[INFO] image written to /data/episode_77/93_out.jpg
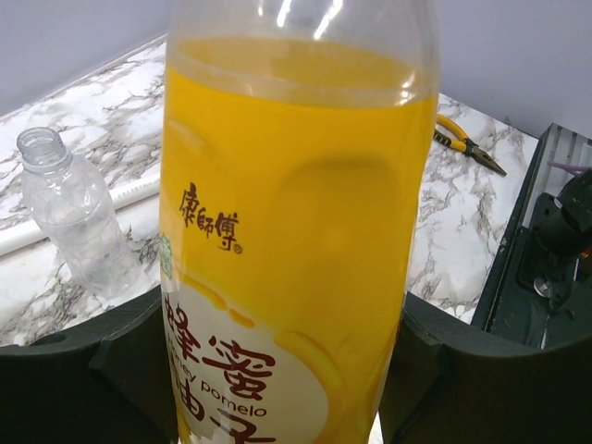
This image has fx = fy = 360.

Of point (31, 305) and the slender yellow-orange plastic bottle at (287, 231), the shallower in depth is the slender yellow-orange plastic bottle at (287, 231).
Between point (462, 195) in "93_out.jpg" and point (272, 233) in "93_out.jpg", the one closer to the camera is point (272, 233) in "93_out.jpg".
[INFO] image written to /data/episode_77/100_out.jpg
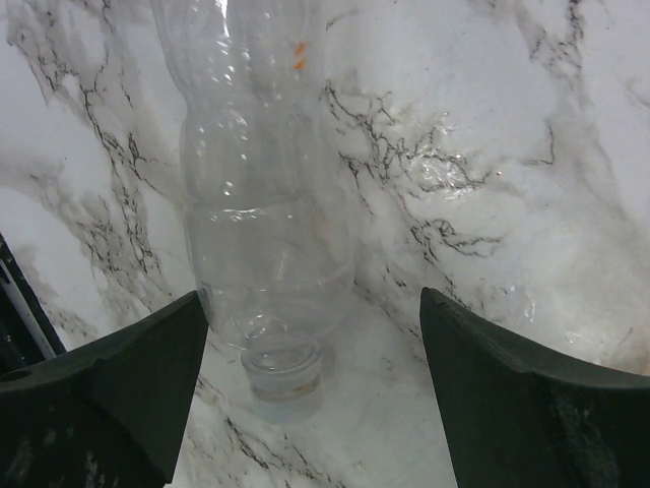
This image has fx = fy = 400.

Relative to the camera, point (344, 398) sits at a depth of 17.8 centimetres.
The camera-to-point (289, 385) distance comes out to 17.6 centimetres.
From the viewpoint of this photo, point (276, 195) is 17.8 centimetres away.
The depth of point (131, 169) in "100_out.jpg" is 20.2 centimetres.
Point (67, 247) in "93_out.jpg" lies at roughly 30.9 centimetres from the camera.
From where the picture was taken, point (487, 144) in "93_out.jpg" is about 65.4 centimetres away.
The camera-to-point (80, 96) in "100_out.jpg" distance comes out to 20.9 centimetres.
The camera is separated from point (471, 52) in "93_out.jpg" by 69.1 centimetres.
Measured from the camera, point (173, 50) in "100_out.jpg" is 19.0 centimetres away.
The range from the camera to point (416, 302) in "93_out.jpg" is 10.1 centimetres.
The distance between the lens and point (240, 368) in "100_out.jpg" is 19.1 centimetres.
